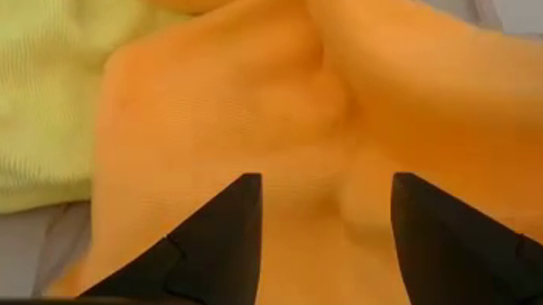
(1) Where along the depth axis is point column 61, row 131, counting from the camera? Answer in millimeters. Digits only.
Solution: 248
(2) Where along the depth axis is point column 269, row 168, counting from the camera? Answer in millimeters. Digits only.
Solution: 252
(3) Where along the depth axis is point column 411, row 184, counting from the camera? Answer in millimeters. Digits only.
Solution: 99
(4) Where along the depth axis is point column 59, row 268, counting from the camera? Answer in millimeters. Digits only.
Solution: 256
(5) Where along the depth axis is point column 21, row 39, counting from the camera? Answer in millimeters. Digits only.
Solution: 261
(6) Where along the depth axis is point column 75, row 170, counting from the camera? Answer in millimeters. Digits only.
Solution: 242
